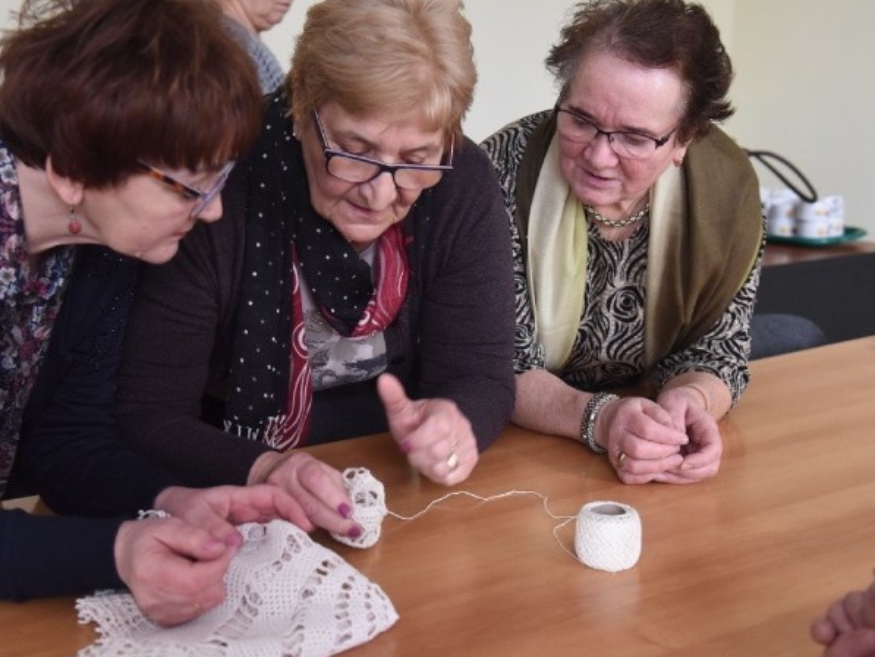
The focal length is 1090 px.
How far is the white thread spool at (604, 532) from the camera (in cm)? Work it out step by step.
Opposite edges: (608, 500), (608, 572)
Actual size ≈ 7.9 cm
Size in the image = 572 - 500 = 72 px
Distance from the camera = focal length × actual size / size in the image = 1090 × 7.9 / 72 = 119.6 cm
